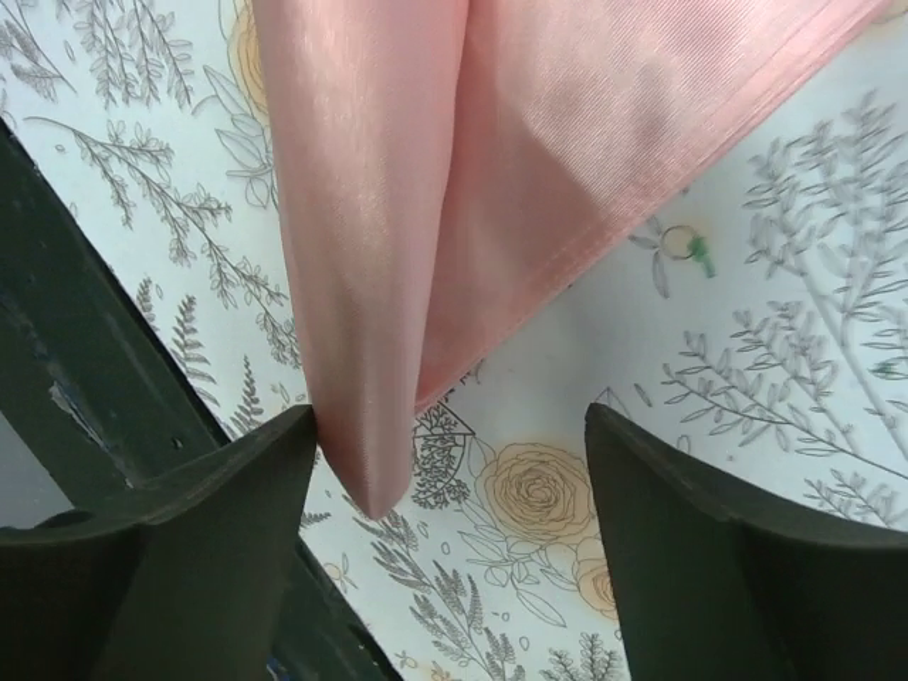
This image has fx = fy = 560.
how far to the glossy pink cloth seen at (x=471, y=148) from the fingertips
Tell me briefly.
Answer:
Something like 70 mm.
